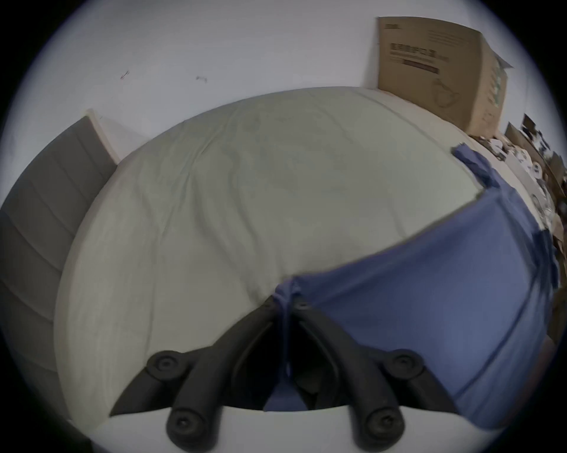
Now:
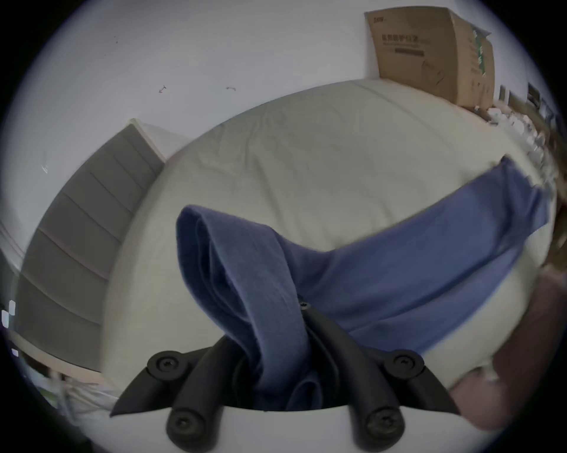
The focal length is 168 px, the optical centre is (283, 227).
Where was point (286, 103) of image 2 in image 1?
[265, 102]
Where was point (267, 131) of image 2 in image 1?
[229, 139]
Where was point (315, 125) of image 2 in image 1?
[304, 137]
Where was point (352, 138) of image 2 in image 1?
[371, 171]
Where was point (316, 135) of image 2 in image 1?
[306, 155]
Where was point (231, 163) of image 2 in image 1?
[165, 189]
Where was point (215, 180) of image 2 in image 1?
[139, 218]
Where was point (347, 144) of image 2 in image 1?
[364, 184]
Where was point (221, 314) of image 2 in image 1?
on the gripper
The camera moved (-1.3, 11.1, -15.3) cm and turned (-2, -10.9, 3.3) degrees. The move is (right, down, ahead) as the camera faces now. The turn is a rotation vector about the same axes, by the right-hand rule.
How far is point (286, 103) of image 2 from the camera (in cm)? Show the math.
Match in image 1: (265, 102)
Lens distortion: too large to triangulate
Depth ≈ 61.4 cm
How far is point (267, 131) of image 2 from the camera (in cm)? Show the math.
Match in image 1: (229, 139)
Lens distortion: too large to triangulate
Depth ≈ 46.1 cm
